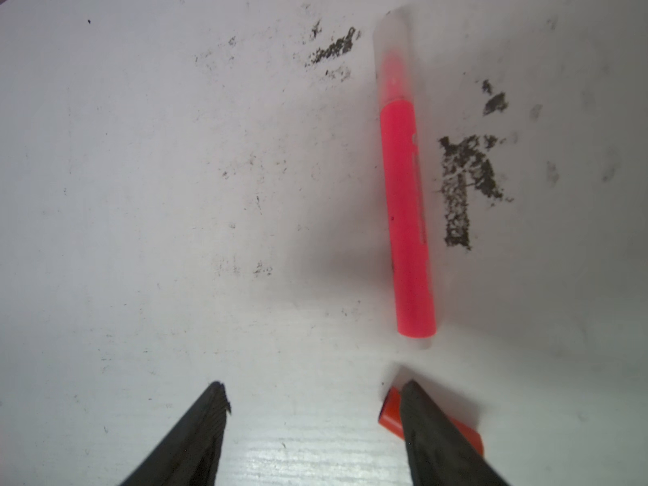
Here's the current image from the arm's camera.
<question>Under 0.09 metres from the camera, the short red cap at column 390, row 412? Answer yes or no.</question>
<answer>No</answer>
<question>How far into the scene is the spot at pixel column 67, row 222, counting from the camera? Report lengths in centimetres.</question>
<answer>Close to 19 centimetres.</answer>
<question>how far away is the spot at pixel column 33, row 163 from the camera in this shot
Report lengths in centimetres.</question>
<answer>I'd estimate 21 centimetres.</answer>
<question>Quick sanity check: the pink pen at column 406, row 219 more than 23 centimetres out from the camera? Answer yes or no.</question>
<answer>No</answer>
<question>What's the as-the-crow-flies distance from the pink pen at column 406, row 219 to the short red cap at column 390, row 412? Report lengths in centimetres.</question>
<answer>8 centimetres</answer>
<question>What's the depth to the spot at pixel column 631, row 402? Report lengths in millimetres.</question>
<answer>Depth: 104 millimetres.</answer>
